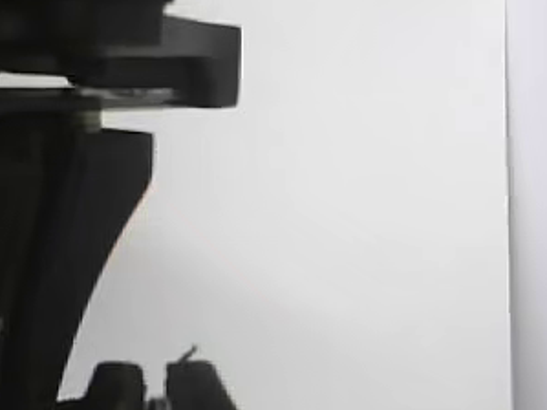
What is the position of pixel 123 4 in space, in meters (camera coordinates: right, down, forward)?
(-0.020, -0.027, 0.120)

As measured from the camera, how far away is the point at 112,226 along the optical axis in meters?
0.157

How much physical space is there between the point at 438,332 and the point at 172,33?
309mm

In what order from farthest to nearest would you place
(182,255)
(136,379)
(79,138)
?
(182,255), (79,138), (136,379)

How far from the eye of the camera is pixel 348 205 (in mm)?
444

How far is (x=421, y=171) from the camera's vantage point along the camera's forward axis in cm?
48.4

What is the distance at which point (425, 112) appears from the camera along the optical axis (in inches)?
19.76

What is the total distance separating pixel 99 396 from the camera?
0.338 ft

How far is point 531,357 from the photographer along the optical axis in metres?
0.517

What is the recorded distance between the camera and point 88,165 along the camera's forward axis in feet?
0.476

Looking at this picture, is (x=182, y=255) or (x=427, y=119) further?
(x=427, y=119)

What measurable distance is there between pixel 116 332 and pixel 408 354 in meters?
0.158

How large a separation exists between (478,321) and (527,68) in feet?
0.581

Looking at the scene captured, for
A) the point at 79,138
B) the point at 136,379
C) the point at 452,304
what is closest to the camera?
the point at 136,379

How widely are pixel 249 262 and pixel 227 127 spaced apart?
6.4 cm

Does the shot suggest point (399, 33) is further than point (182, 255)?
Yes

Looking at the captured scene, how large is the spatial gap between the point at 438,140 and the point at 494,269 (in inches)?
3.00

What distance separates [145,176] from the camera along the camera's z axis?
0.525ft

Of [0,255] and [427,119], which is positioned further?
[427,119]

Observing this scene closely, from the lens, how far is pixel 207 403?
0.337 feet

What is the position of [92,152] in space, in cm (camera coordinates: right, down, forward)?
(-3.0, -0.9, 14.5)

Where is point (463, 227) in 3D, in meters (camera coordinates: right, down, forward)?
(0.100, 0.013, 0.491)

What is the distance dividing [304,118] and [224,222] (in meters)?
0.080
